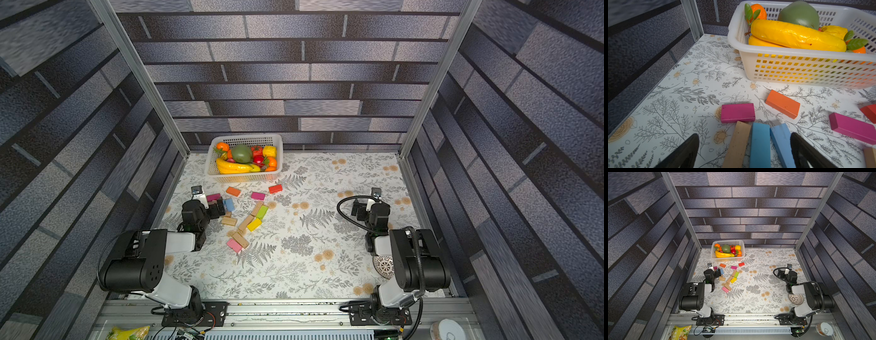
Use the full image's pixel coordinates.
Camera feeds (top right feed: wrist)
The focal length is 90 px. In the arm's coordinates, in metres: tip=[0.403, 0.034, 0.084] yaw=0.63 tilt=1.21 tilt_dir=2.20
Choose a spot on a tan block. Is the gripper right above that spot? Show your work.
Tan block: at (738, 144)
Going straight down, the gripper lands at: (742, 148)
Offset right in the picture ≈ -0.005 m
Offset up in the picture ≈ 0.005 m
Picture right, in the arm's axes = (cos(yaw), sin(yaw)) = (cos(0.63), sin(0.63)) = (0.808, 0.589)
Picture up, in the arm's axes = (-sin(yaw), cos(yaw)) = (-0.589, 0.808)
Move = offset right · picture right + offset up · picture up = -0.005 · (0.808, 0.589) + 0.005 · (-0.589, 0.808) = (-0.007, 0.001) m
Target = tip + move = (0.403, 0.034) + (-0.007, 0.001) = (0.396, 0.035) m
Length of the move = √((-0.007)² + 0.001²) = 0.007 m
Lined up (within 0.02 m)? 0.007 < 0.02, so yes
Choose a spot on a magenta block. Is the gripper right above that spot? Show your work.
Magenta block: at (737, 113)
Going straight down, the gripper lands at: (742, 148)
Offset right in the picture ≈ -0.009 m
Offset up in the picture ≈ 0.050 m
Picture right, in the arm's axes = (cos(yaw), sin(yaw)) = (cos(0.63), sin(0.63)) = (0.808, 0.589)
Picture up, in the arm's axes = (-sin(yaw), cos(yaw)) = (-0.589, 0.808)
Move = offset right · picture right + offset up · picture up = -0.009 · (0.808, 0.589) + 0.050 · (-0.589, 0.808) = (-0.037, 0.035) m
Target = tip + move = (0.403, 0.034) + (-0.037, 0.035) = (0.366, 0.069) m
Length of the move = √((-0.037)² + 0.035²) = 0.051 m
Lined up (within 0.02 m)? 0.051 ≥ 0.02, so no
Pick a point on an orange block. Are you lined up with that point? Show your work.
Orange block: at (782, 103)
Going straight down, the gripper lands at: (742, 148)
Offset right in the picture ≈ 0.076 m
Offset up in the picture ≈ 0.067 m
Picture right, in the arm's axes = (cos(yaw), sin(yaw)) = (cos(0.63), sin(0.63)) = (0.808, 0.589)
Picture up, in the arm's axes = (-sin(yaw), cos(yaw)) = (-0.589, 0.808)
Move = offset right · picture right + offset up · picture up = 0.076 · (0.808, 0.589) + 0.067 · (-0.589, 0.808) = (0.022, 0.099) m
Target = tip + move = (0.403, 0.034) + (0.022, 0.099) = (0.425, 0.133) m
Length of the move = √(0.022² + 0.099²) = 0.101 m
Lined up (within 0.02 m)? 0.101 ≥ 0.02, so no
